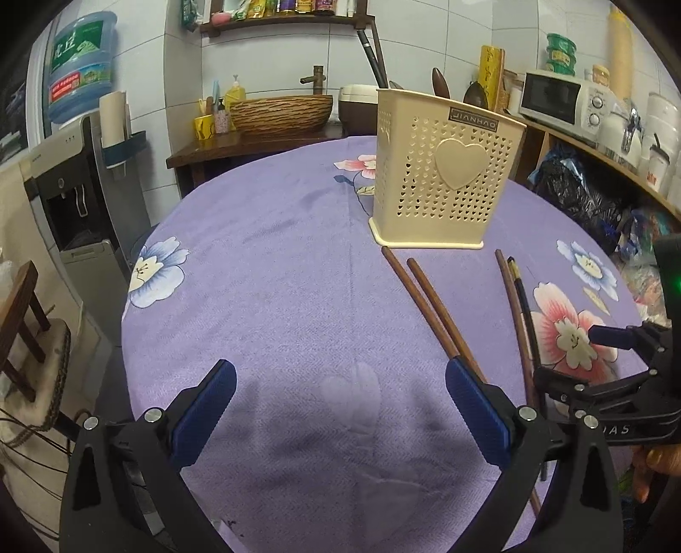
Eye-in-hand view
depth to the point at (406, 229) = 25cm.
foreground pick, the point at (519, 371) vs the point at (500, 241) = The point at (519, 371).
closest between the point at (338, 492) and the point at (228, 351) = The point at (338, 492).
sensor-to-point at (298, 246) distance = 25cm.
